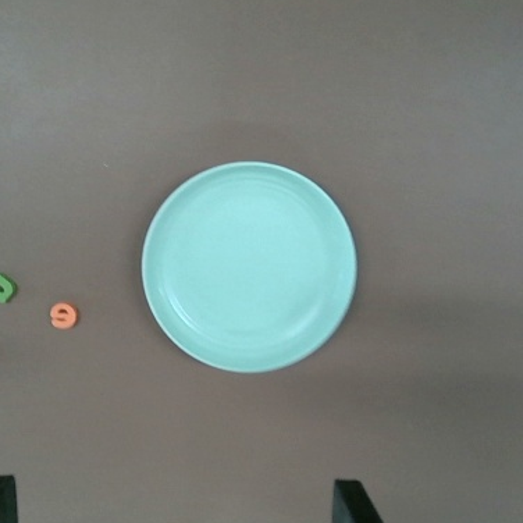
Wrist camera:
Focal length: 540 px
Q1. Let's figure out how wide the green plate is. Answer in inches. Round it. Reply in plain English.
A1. My estimate is 8 inches.

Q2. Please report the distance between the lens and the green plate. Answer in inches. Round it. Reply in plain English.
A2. About 21 inches.

